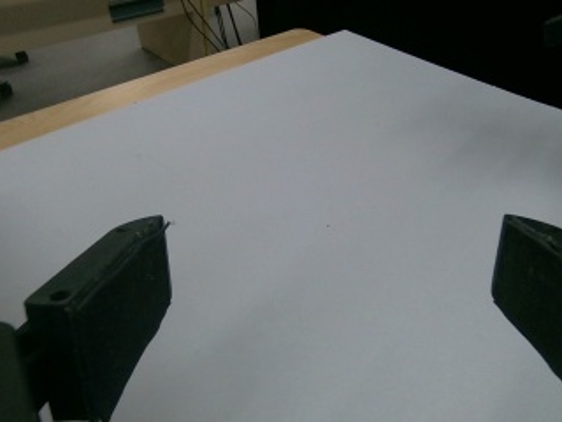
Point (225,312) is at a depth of 26 cm.
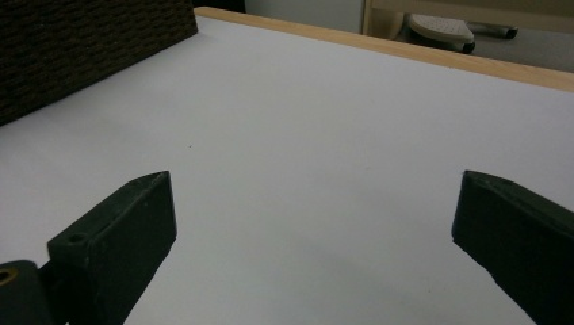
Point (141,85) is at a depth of 41 cm.
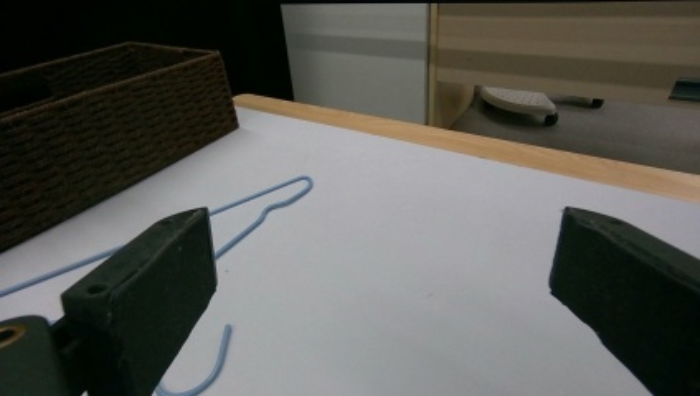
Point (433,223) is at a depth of 35 cm.
